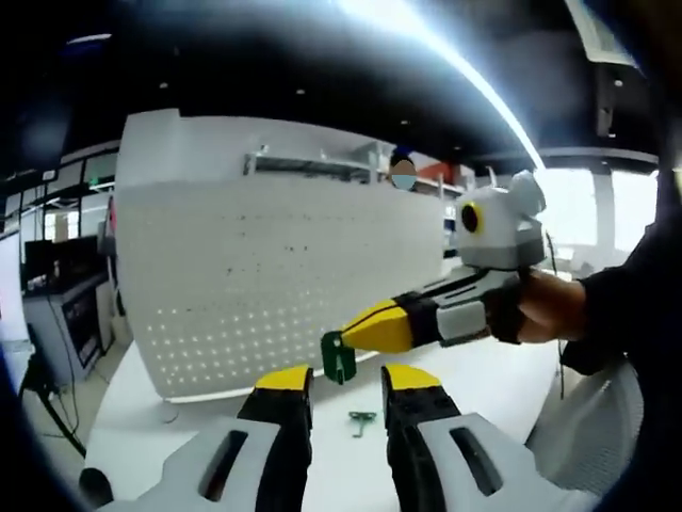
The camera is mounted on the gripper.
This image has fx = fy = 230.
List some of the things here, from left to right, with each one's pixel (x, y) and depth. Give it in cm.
- white pegboard: [226, 285], 31.0 cm
- metal shelf: [255, 163], 194.0 cm

